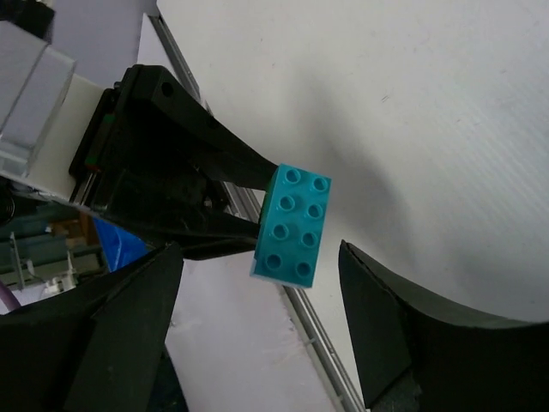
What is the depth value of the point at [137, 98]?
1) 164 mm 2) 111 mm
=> 1
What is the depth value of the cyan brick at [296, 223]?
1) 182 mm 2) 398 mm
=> 1
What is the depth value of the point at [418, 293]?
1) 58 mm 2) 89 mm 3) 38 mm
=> 2
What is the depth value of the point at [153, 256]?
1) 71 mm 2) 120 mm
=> 2
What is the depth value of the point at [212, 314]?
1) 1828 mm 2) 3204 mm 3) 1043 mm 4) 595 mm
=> 4
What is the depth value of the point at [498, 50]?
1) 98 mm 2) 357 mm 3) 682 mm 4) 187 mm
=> 4
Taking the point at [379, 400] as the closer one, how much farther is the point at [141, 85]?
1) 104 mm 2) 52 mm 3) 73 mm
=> 3
